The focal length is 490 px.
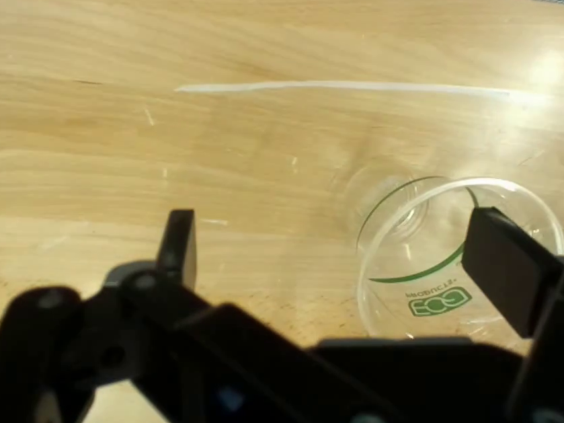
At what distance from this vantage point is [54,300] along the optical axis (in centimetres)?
10.0

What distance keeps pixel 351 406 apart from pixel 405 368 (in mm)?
20

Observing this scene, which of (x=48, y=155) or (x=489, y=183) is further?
(x=489, y=183)

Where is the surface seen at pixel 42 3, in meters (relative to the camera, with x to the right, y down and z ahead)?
(-0.128, -0.111, 0.256)

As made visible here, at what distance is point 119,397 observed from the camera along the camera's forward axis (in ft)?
1.139

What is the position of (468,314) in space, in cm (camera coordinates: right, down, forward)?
(13.4, 7.4, 36.4)

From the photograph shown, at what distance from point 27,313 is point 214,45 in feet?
0.699

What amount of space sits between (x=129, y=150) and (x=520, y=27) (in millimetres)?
241

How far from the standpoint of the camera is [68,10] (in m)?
0.259

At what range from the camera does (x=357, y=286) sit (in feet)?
1.124

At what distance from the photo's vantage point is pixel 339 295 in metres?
0.343

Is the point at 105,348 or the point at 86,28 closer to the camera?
the point at 105,348

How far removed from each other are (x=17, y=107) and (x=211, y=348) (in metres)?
0.248

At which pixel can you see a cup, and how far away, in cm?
(438, 301), 35.7 cm

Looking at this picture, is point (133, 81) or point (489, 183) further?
point (489, 183)

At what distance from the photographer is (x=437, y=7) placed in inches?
11.27

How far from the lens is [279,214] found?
0.316 m

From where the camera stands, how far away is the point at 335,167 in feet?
1.019
